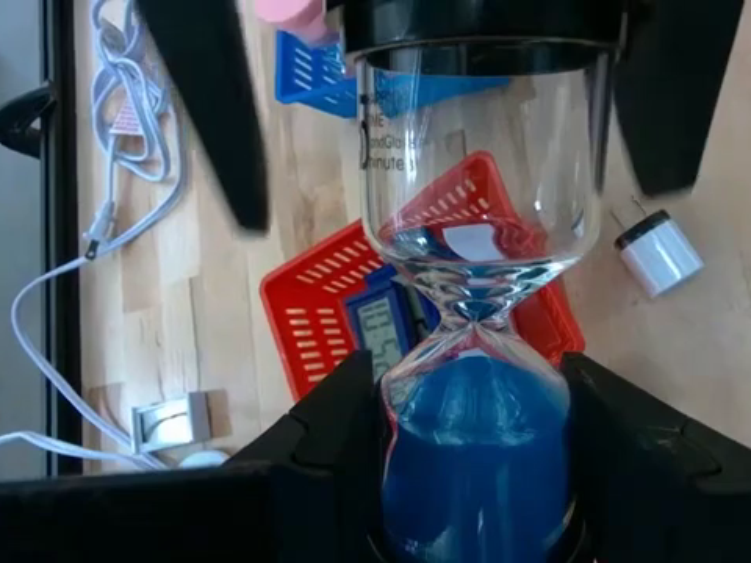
Estimate how far from the lens the small white charger block at (171, 423) is. Report lengths in inches.
Answer:
Approximately 14.1 inches.
How wide is the small white charger block at (171, 423) from the gripper's point of view (inches)?
Answer:
My estimate is 1.3 inches.
Not the pixel distance, the real one: how far is the sand timer at (484, 133) from the small white charger block at (171, 423) (inches)?
Answer:
Somewhere around 14.3 inches.
